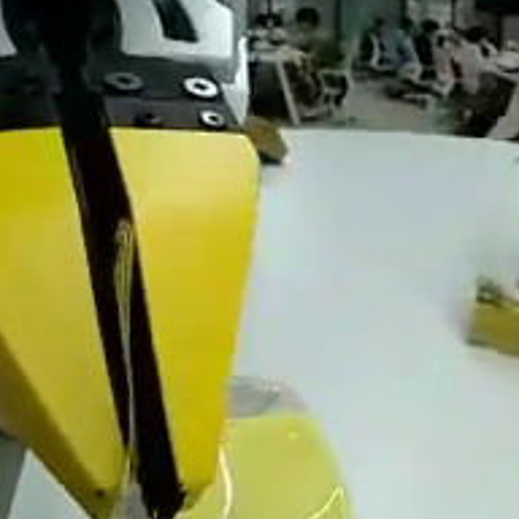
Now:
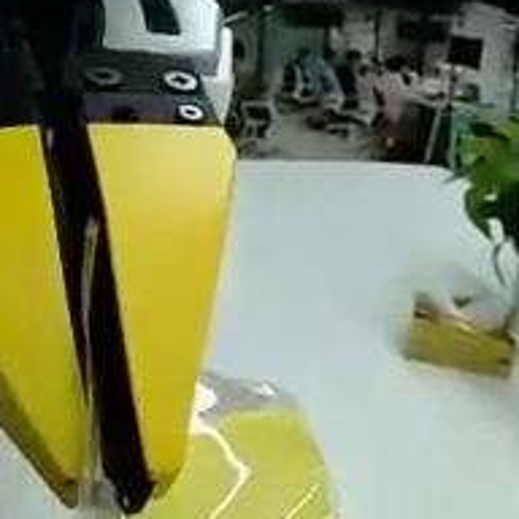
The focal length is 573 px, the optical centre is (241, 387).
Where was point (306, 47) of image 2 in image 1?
[383, 16]
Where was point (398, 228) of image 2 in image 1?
[469, 205]
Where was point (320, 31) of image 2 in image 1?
[397, 0]
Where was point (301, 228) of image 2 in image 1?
[370, 202]
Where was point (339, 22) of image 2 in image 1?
out of view
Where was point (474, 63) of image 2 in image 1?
out of view
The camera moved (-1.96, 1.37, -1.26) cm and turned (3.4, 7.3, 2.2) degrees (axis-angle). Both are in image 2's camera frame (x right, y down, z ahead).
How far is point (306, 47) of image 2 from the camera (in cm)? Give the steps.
Same point in image 1: (383, 16)
Lens distortion: too large to triangulate
Depth by eye ≈ 495.0 cm
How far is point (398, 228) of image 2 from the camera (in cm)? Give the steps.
Same point in image 1: (469, 205)
Lens distortion: too large to triangulate
Depth by eye ≈ 109.4 cm
